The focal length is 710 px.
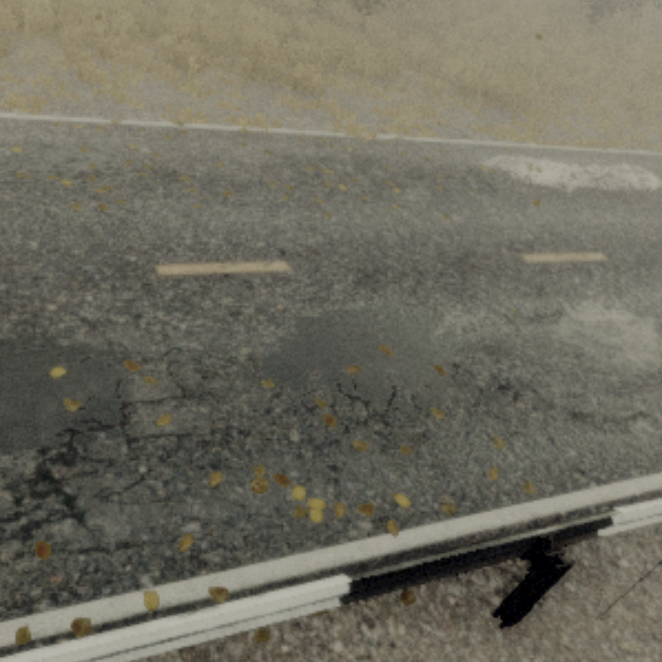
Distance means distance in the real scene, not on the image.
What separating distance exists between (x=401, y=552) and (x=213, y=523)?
5.12 feet

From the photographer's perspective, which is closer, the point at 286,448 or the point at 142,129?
the point at 286,448

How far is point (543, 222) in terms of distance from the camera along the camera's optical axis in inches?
442

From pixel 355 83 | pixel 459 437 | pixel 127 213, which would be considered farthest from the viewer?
pixel 355 83

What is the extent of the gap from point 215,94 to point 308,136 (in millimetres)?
1845

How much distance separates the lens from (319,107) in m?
13.0

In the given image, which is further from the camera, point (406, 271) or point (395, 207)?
point (395, 207)

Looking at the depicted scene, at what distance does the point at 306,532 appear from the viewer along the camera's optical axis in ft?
17.8

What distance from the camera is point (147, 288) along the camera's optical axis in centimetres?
715

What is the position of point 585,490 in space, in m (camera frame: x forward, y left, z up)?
(6.86, -2.41, -1.57)

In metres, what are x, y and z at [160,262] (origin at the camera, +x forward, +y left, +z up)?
(7.58, 1.82, 0.67)

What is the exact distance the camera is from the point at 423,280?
8.88m

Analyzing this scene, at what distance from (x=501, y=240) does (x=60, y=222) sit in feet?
19.1

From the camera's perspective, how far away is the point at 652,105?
17.8 meters

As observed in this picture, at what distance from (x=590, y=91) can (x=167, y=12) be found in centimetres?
979

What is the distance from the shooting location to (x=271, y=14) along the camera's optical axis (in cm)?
1589

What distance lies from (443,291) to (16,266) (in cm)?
479

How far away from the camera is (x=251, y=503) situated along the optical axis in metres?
5.46

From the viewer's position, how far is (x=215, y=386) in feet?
20.8

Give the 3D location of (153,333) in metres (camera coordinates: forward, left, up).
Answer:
(6.66, 1.69, -0.05)

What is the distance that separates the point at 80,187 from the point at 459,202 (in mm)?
5361

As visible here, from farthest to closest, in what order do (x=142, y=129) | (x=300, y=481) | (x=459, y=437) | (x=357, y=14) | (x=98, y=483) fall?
(x=357, y=14) → (x=142, y=129) → (x=459, y=437) → (x=300, y=481) → (x=98, y=483)

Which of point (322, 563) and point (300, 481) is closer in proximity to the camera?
point (322, 563)
